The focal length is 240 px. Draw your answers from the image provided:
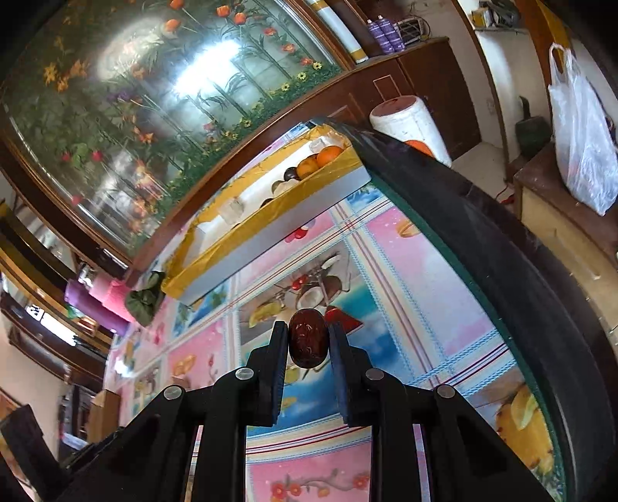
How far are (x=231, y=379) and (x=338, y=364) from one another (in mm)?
40

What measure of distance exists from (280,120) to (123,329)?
3.585 ft

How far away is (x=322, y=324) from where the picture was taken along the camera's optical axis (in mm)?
114

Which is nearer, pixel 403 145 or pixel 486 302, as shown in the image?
pixel 486 302

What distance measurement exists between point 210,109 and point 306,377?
1316mm

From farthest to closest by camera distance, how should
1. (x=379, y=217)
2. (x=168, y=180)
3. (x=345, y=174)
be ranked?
(x=168, y=180), (x=345, y=174), (x=379, y=217)

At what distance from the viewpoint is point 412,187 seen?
6.87 inches

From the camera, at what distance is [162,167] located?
42.34 inches

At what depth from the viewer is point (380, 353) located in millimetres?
125

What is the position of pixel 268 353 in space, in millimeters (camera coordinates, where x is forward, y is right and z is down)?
(90, -15, 35)

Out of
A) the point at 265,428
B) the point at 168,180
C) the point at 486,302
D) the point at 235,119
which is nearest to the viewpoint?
the point at 486,302

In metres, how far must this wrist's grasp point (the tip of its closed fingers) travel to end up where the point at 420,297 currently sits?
0.07

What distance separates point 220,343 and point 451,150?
1.49 m

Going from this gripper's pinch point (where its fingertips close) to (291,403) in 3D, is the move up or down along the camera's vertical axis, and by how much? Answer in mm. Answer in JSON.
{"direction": "down", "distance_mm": 54}

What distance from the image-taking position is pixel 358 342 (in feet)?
0.45

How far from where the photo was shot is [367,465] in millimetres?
88

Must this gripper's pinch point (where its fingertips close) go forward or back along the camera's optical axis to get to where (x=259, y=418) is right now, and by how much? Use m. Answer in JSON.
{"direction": "back", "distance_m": 0.068}

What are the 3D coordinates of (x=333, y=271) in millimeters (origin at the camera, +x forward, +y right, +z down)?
(184, 22, 4)

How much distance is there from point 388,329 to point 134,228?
1637 millimetres

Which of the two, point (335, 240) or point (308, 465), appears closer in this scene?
point (308, 465)

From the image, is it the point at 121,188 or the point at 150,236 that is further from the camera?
the point at 150,236

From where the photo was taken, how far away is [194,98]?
90.2 cm

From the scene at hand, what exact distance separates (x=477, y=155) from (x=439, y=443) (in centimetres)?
157.7

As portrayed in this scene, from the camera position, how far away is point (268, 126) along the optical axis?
3.308 ft

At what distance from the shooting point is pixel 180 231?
1.734ft

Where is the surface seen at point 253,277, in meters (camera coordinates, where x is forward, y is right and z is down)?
(0.249, -0.056, 0.012)

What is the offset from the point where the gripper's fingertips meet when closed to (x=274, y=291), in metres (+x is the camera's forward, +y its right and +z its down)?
(0.084, -0.029, -0.013)
